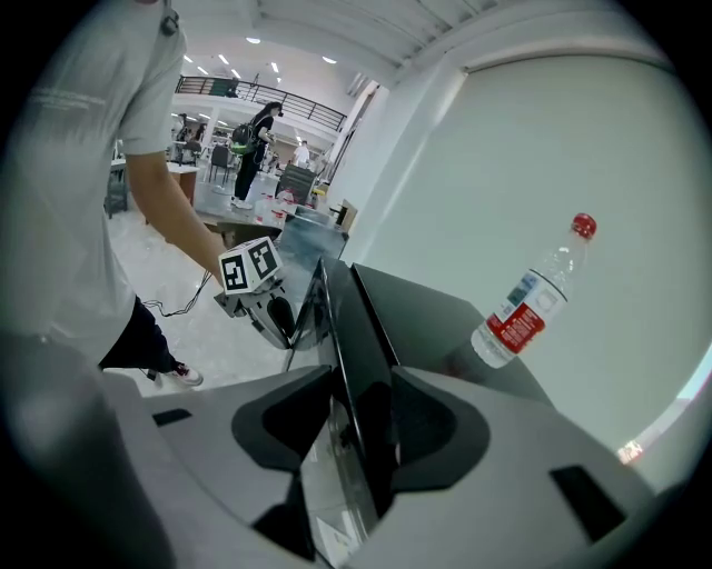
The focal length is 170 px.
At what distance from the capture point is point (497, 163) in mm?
543

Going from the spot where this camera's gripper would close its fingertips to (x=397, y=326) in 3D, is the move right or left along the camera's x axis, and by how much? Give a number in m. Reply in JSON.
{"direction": "right", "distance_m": 0.044}

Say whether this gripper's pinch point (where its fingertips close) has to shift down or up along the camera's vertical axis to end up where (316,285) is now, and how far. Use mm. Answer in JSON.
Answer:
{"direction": "up", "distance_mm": 53}

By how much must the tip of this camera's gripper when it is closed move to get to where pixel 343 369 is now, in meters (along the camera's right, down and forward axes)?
(-0.005, 0.007, 0.004)

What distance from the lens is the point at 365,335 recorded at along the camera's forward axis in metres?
0.138

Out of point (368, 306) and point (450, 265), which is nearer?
point (368, 306)

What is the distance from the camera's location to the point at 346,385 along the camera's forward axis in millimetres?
104

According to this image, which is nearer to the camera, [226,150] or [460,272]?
[460,272]

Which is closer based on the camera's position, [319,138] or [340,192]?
[340,192]

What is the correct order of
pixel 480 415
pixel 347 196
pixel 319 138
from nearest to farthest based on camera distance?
pixel 480 415, pixel 347 196, pixel 319 138

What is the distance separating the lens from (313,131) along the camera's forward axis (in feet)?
14.347

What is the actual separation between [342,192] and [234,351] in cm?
210.7

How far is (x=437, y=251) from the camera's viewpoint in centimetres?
82.3

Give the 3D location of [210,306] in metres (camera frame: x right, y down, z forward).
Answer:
(-1.203, 0.172, 1.086)

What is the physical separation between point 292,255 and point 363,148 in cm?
161.6

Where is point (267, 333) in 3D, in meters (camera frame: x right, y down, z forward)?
(-0.161, 0.086, 0.265)

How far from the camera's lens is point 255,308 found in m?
0.253

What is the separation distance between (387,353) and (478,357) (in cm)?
14.5

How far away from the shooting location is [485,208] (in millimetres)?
606

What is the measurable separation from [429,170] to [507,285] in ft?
2.978

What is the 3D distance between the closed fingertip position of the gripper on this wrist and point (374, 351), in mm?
30

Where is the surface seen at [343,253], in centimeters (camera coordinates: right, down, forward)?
(-14.6, -27.2, 144.5)

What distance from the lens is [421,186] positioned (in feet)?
3.360

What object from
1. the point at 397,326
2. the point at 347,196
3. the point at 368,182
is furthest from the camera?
the point at 347,196

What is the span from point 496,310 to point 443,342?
9.7 centimetres

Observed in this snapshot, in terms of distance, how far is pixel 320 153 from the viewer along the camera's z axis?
15.532ft

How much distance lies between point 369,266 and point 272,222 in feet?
4.053
